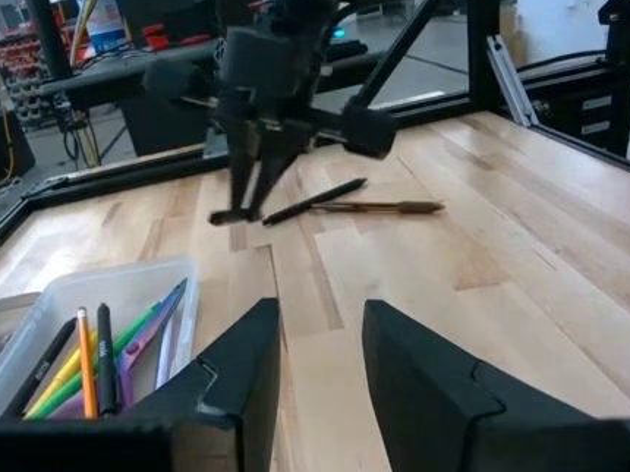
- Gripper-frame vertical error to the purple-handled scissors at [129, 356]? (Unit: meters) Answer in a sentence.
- The up/down offset of the purple-handled scissors at [129, 356] from the tool axis, in the gripper's frame, is 0.153 meters down.
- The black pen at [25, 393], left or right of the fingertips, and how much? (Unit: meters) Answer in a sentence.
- The side-to-side move that centers the gripper on the black pen at [25, 393] is 0.189 meters left.
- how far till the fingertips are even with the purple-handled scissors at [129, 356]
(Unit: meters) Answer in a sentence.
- For the fingertips to be even with the purple-handled scissors at [129, 356], the arm must advance 0.209 meters.
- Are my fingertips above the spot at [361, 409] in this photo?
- Yes.
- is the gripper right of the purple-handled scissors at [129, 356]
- yes
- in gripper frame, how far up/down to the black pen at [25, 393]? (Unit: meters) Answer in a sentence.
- The up/down offset of the black pen at [25, 393] from the tool axis, in the gripper's frame, is 0.162 meters down.
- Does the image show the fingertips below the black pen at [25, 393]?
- No.
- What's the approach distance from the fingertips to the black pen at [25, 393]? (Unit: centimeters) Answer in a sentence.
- The gripper's remaining advance to be level with the black pen at [25, 393] is 17.7 centimeters.
